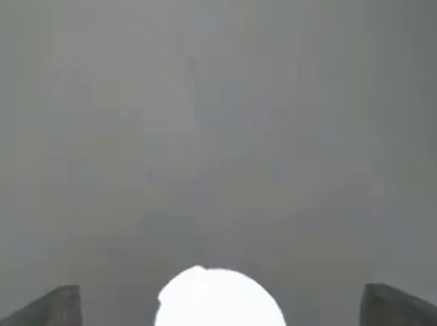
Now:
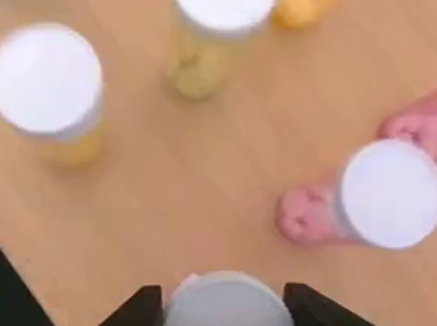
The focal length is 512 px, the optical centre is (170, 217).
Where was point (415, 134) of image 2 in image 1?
out of view
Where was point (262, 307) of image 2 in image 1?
moved
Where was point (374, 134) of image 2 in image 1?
out of view
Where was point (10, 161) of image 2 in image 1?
out of view
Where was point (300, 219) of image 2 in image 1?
out of view
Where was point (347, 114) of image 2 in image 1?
out of view
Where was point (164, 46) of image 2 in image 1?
out of view
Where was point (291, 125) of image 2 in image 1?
out of view
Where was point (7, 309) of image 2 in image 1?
out of view
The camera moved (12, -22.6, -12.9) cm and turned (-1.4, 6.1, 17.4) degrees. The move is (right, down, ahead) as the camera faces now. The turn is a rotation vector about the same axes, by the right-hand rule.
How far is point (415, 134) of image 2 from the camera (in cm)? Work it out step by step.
Match in image 1: out of view, so can't triangulate
Estimated depth ≈ 17.2 cm
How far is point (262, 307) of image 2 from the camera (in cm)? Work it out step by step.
Match in image 1: it moved, so can't triangulate
Estimated depth ≈ 9.8 cm
